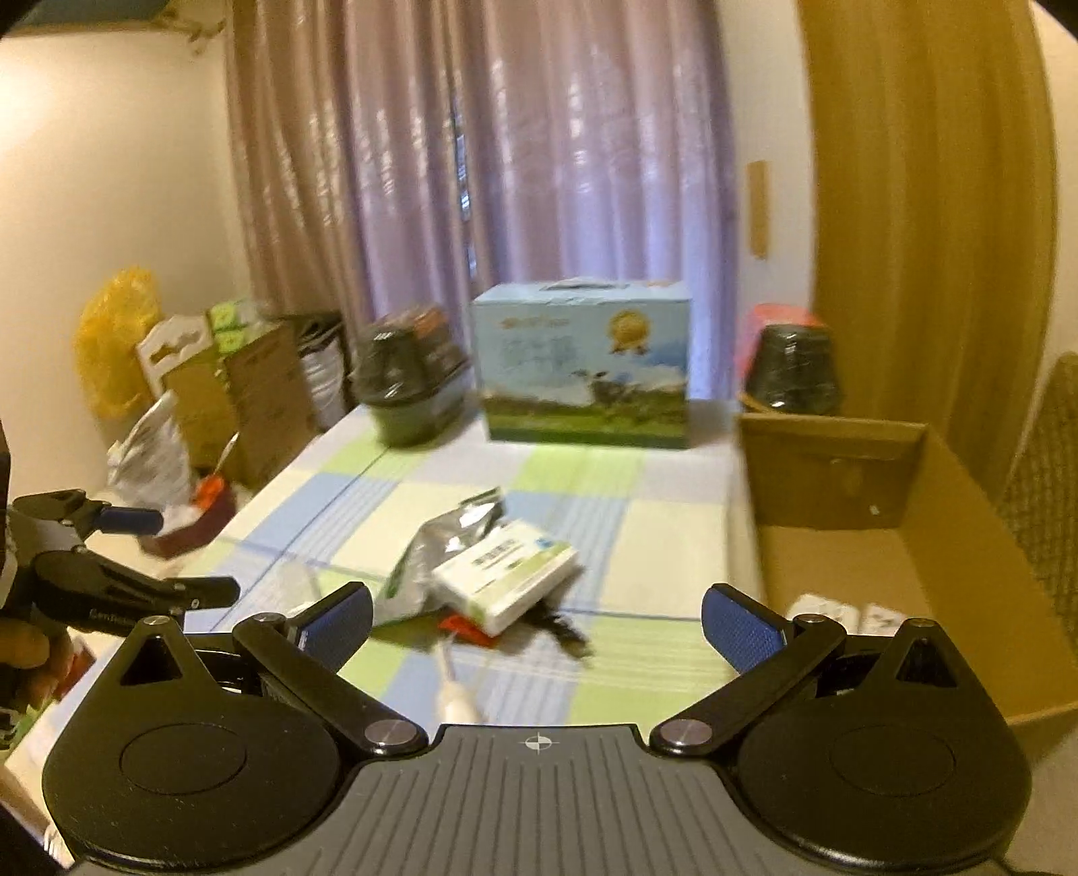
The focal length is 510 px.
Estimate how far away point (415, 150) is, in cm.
138.0
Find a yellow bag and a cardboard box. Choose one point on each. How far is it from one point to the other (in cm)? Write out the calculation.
Yellow bag: pixel (121, 315), depth ~ 113.8 cm
Cardboard box: pixel (574, 360), depth ~ 62.4 cm
Offset in the image plane ~ 139.6 cm
Depth offset = 113.8 - 62.4 = 51.4 cm
Straight-line distance = sqrt(offset in the image plane**2 + depth offset**2) = sqrt(139.6**2 + 51.4**2) = 148.8 cm
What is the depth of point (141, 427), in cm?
97.6
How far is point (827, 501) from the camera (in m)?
0.460
